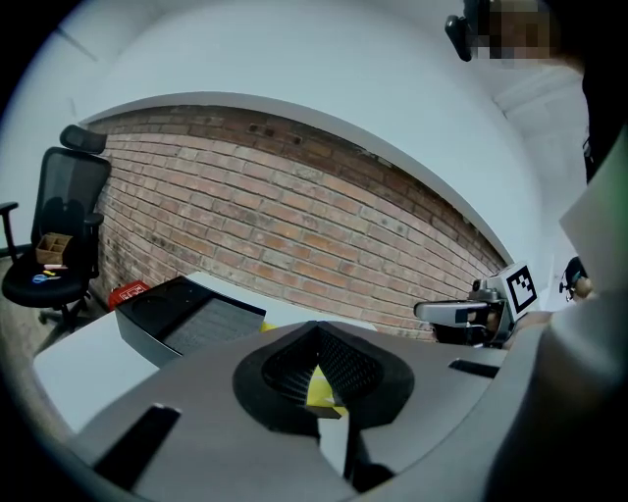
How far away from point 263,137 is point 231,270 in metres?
0.546

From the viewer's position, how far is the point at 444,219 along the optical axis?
0.611m

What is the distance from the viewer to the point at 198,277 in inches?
18.71

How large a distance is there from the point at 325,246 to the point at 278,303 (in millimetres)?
289

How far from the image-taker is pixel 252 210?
523 millimetres

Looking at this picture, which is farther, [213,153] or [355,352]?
[213,153]

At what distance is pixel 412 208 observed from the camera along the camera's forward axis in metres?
0.585

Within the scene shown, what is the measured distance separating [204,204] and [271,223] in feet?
0.959

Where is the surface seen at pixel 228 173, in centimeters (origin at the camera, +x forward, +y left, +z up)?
(49.3, 34.2, 30.4)

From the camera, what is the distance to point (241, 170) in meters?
0.498

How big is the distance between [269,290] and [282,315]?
0.125 meters

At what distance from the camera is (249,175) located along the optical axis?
505mm

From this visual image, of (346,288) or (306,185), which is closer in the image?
(306,185)

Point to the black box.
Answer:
[181,315]

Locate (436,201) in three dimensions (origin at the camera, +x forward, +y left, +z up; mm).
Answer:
(593, -596, 242)

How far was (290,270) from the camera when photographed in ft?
1.853

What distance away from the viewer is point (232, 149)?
48.1 centimetres

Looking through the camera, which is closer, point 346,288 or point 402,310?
point 346,288
